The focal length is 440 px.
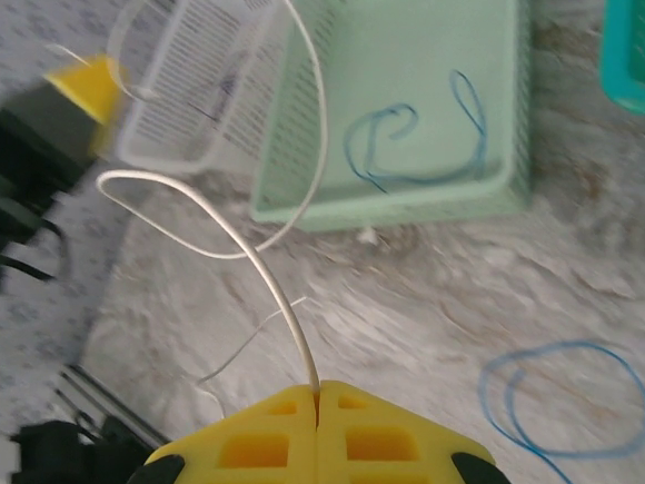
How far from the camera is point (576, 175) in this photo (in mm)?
340

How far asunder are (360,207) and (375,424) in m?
0.29

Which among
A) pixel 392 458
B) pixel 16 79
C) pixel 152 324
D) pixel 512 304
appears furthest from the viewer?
pixel 16 79

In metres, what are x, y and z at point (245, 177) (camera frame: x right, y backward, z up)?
(-0.108, -0.606, 0.090)

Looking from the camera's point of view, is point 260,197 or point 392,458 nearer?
point 392,458

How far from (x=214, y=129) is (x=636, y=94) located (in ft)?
1.87

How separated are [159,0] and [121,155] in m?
0.41

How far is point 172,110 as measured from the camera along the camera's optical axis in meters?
0.68

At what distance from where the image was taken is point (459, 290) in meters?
0.37

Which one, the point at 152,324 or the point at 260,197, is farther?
the point at 152,324

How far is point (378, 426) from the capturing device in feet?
0.24

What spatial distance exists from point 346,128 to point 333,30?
151 millimetres

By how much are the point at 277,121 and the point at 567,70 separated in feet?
0.91

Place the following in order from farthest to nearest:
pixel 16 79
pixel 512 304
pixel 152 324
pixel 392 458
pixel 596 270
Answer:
pixel 16 79 > pixel 152 324 > pixel 512 304 > pixel 596 270 > pixel 392 458

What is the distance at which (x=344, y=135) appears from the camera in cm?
50.5

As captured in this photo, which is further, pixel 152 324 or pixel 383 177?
pixel 152 324

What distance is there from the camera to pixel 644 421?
0.27 metres

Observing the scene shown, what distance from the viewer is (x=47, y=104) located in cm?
24.5

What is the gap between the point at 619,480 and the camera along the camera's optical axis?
271mm

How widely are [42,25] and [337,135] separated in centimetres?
57.3

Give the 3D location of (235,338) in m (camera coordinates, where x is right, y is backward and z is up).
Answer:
(-0.105, -0.521, -0.117)

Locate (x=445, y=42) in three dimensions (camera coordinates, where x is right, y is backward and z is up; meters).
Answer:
(0.128, -0.454, 0.208)

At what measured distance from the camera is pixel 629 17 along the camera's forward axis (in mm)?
248
